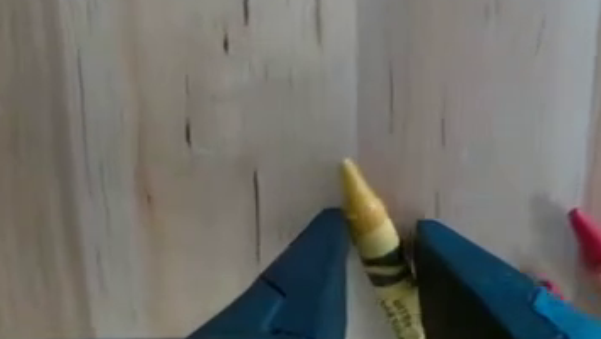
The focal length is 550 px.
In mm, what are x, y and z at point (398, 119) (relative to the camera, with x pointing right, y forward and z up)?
(17, 92, 9)

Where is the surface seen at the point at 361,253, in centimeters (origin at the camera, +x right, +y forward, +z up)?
(1.1, 10.0, -1.5)

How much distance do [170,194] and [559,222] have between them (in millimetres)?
70

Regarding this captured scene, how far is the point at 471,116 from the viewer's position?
9.0 cm

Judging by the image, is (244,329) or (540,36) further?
(540,36)

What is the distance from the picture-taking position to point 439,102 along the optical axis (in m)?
0.090

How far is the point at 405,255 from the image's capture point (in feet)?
0.329

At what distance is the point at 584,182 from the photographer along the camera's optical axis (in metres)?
0.091

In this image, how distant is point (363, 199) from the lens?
9.6 centimetres

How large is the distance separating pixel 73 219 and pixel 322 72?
0.055m

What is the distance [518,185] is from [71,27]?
8.1 centimetres

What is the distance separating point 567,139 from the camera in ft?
0.292

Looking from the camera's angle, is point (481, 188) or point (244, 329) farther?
point (481, 188)

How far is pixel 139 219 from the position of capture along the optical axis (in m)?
0.105

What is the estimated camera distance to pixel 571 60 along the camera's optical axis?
0.279 feet

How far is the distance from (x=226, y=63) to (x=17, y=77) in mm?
38
